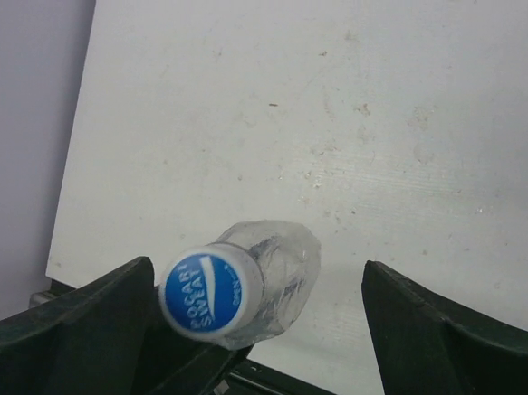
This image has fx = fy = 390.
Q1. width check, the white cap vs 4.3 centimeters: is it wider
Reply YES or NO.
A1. NO

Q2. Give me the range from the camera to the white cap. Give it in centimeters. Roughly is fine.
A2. 12 centimeters

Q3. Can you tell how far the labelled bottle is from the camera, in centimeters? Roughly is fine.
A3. 12 centimeters

